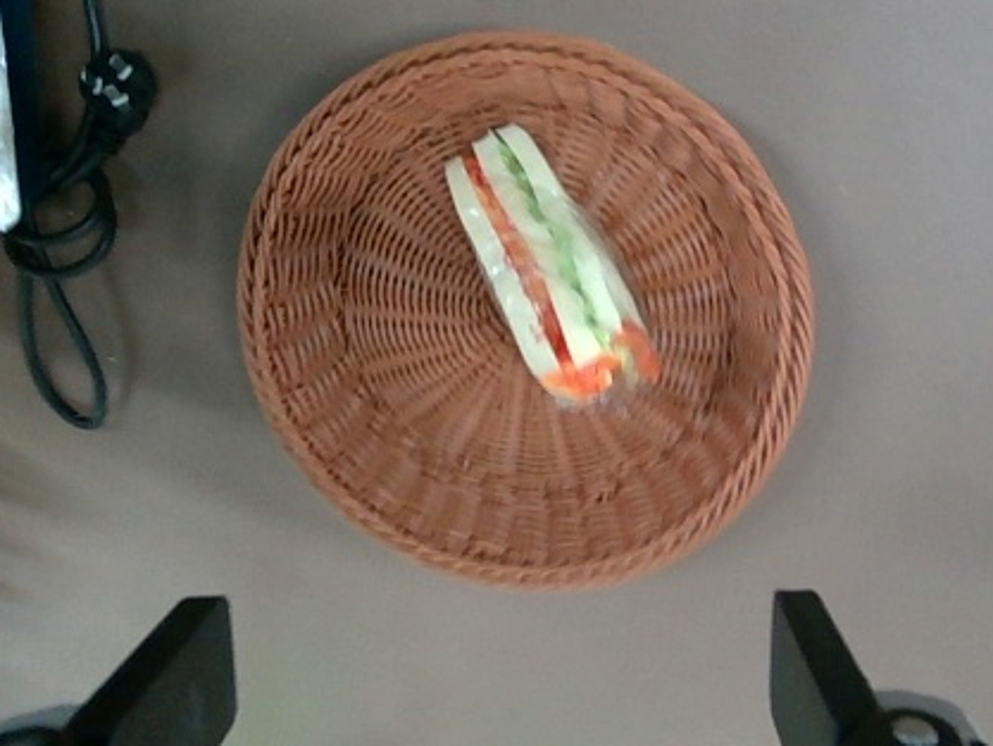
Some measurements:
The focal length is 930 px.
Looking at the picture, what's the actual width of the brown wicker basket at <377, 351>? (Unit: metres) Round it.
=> Something like 0.29 metres.
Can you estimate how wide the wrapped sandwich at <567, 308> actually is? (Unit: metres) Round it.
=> About 0.05 metres, judging by the image.
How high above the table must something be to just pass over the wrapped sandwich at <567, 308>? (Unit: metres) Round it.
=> Its top is 0.13 metres up.
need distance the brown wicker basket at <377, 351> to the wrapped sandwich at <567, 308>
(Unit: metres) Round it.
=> ~0.18 metres
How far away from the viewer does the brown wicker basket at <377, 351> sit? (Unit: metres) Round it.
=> Estimated at 0.52 metres.
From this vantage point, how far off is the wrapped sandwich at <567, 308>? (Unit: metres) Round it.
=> That's 0.39 metres.
